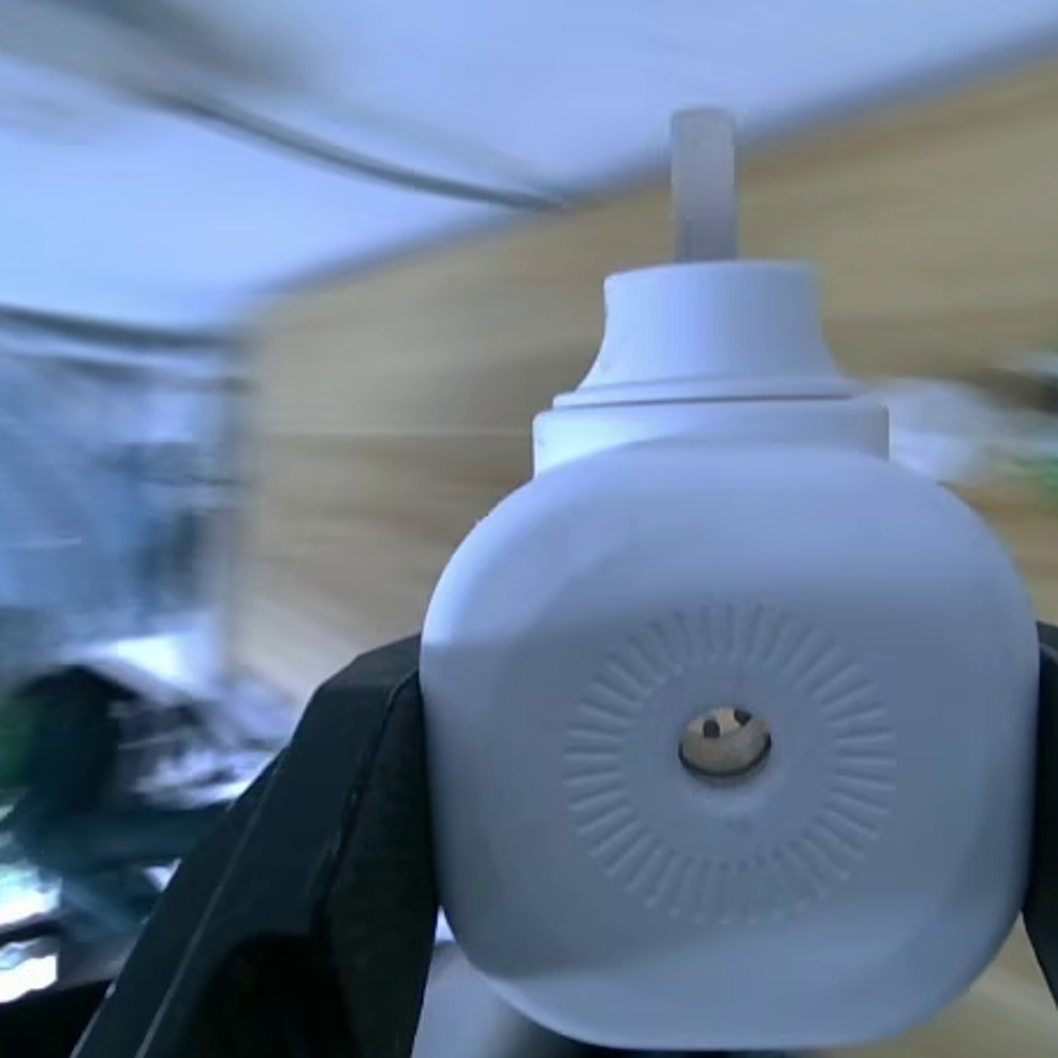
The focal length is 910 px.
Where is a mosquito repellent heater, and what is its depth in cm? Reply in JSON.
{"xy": [730, 739], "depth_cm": 8.3}
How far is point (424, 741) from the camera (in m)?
0.082
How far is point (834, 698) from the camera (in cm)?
7.9
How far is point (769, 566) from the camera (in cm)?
7.7
